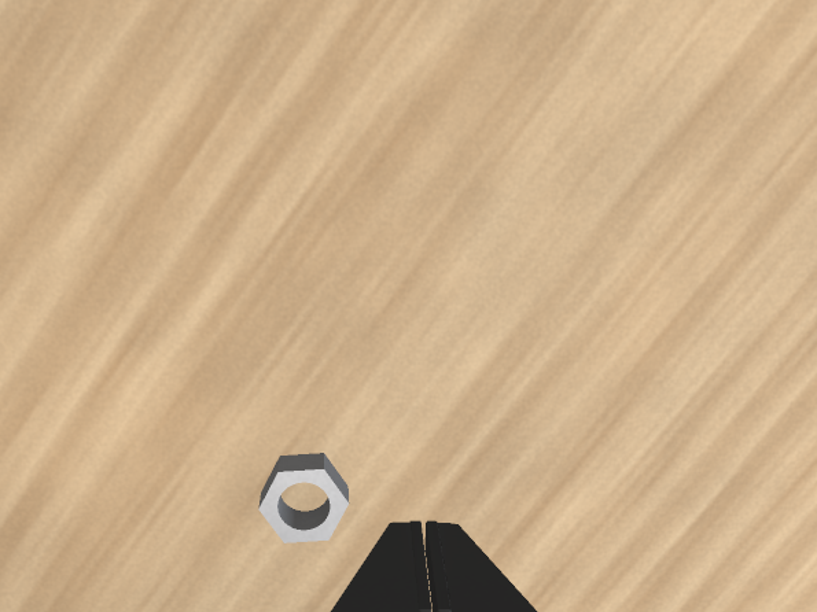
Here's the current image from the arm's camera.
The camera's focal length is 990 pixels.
| forward distance from fingertips along the gripper's axis to the nut at (302,520) | 26 millimetres |
| point (198,59) distance from lens | 147 millimetres |
| lateral correction for point (198,59) | left 33 millimetres |
